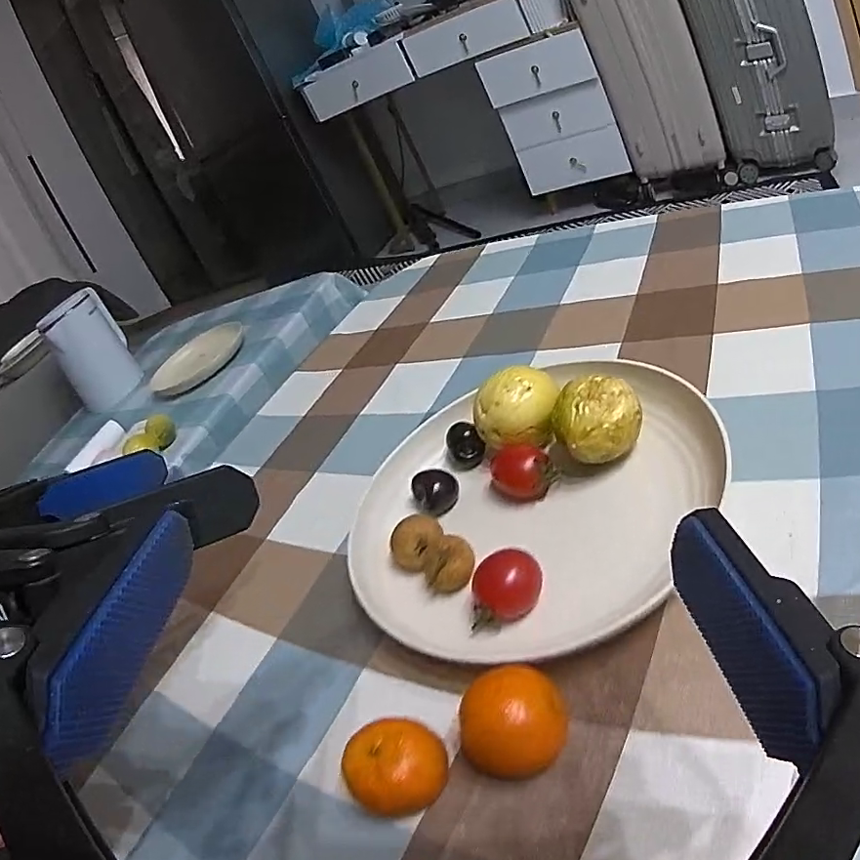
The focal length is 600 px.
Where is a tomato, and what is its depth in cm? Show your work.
Location: (510, 581)
Endpoints: (471, 590), (541, 588)
Apparent size = √((541 − 471)² + (590 − 588)²) = 70 px
Real size ≈ 3.0 cm
Distance = focal length × real size ÷ apparent size = 600 × 3.0 ÷ 70 = 25.7 cm
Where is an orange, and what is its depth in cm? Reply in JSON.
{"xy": [510, 709], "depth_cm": 17.9}
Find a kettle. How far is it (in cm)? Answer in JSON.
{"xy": [92, 351], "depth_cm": 106.6}
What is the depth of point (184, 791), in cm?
22.3
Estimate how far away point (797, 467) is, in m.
0.250
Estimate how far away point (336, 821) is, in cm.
19.3
